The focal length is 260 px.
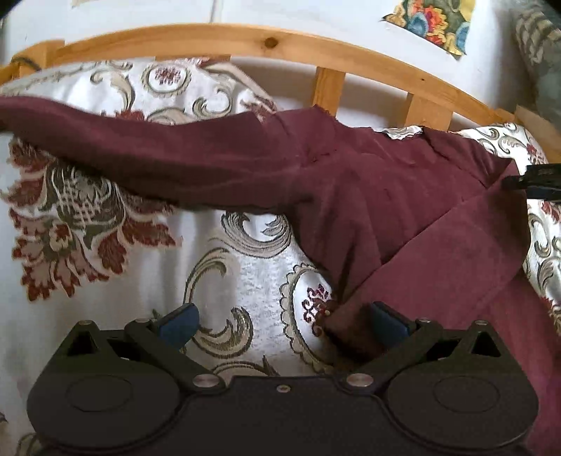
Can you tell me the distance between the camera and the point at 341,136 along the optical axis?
1.071 ft

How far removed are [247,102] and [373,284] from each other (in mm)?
289

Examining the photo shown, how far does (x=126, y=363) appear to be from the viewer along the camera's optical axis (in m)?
0.061

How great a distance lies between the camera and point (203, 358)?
14.0 cm

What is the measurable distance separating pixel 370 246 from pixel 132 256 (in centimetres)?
17.0

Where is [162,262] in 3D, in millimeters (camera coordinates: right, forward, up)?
(-83, 168, -14)

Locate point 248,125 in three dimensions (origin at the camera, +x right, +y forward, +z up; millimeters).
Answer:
(-38, 262, 125)

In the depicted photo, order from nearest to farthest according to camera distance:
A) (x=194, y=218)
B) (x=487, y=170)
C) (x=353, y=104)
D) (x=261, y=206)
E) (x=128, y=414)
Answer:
(x=128, y=414) < (x=194, y=218) < (x=261, y=206) < (x=487, y=170) < (x=353, y=104)

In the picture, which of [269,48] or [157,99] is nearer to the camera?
[157,99]

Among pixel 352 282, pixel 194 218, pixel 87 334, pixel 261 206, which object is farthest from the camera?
pixel 261 206

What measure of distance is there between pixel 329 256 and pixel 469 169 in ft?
0.988

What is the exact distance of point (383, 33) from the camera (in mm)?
367

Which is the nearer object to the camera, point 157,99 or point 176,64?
point 157,99

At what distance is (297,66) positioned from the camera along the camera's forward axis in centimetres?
36.0

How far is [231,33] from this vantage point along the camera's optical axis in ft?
0.976

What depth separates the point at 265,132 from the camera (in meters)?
0.280

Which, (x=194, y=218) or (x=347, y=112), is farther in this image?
(x=347, y=112)

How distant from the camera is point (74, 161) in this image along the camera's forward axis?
149 mm

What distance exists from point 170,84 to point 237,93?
0.320ft

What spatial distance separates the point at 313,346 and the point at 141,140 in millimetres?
209

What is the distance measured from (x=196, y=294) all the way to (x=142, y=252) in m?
0.049

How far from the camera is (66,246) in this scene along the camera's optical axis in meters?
0.128

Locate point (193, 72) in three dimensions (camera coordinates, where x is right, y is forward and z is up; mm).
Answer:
(-119, 279, 224)
